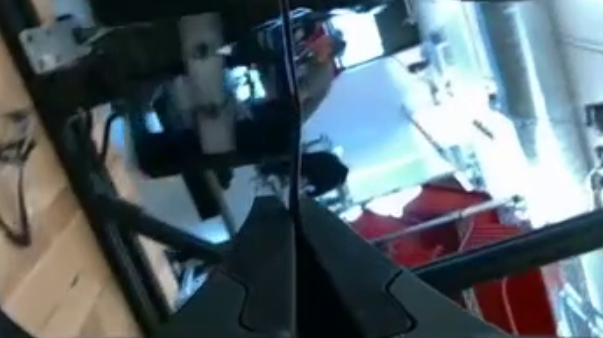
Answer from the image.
[request] camera to the spot at pixel <156, 153> distance pls
Tell me briefly.
[reply] Roughly 193mm.
[request] From this vantage point, how far off is the spot at pixel <446, 25>? Tell me briefly.
[reply] The spot at pixel <446, 25> sits about 4625mm away.
[request] Am I right that the spot at pixel <467, 163> is closer to the camera than the spot at pixel <34, 218>, or not? Return a boolean.
[reply] False
[request] From this vantage point, how far off is the spot at pixel <377, 174>? Tell me briefly.
[reply] Its depth is about 4541mm.
[request] The spot at pixel <300, 249> or the spot at pixel <200, 95>, which one's closer? Tell me briefly.
[reply] Should be the spot at pixel <300, 249>.
[request] For the log: distance between the spot at pixel <377, 174> and the spot at pixel <34, 218>? Tell me briefly.
[reply] I'd say 4068mm.
